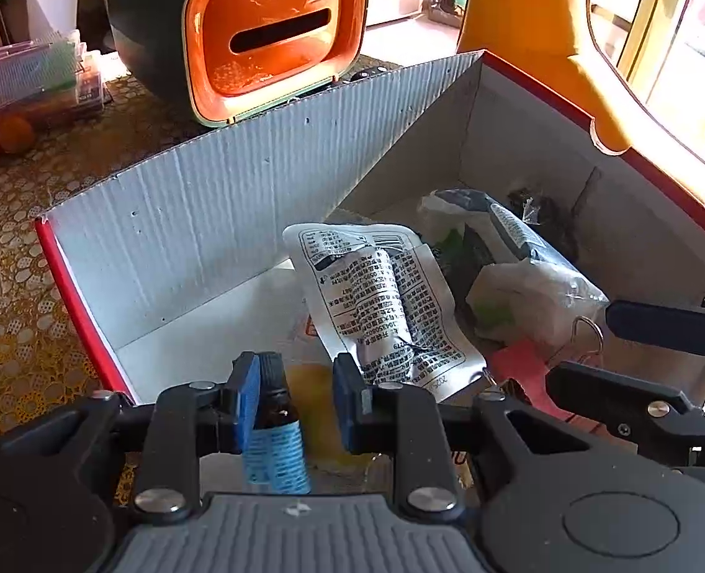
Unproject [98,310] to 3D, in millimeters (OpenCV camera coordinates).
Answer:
(-122, 13, 202)

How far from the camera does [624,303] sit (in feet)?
0.571

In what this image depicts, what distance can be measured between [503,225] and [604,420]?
0.361 feet

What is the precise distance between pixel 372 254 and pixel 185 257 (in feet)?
0.303

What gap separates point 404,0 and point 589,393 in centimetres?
213.7

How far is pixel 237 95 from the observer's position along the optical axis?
33.0 cm

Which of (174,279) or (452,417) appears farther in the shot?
(174,279)

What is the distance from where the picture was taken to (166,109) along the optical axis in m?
0.378

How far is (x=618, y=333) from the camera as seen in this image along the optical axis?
0.571ft

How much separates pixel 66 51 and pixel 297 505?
47.1 cm

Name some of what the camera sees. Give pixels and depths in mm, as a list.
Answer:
- red-edged cardboard box (190, 212): 204 mm
- printed silver pouch (380, 305): 196 mm
- dark small bottle (275, 435): 130 mm
- white bag (525, 274): 194 mm

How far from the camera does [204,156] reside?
18.9 cm

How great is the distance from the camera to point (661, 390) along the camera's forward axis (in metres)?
0.118

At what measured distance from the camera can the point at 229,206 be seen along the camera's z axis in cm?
21.9

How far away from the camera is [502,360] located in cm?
21.3

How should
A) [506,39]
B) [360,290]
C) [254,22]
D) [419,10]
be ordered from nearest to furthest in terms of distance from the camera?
[360,290] → [254,22] → [506,39] → [419,10]

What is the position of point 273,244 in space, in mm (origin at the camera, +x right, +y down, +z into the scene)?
(-45, -24, 264)

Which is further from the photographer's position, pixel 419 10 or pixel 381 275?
pixel 419 10
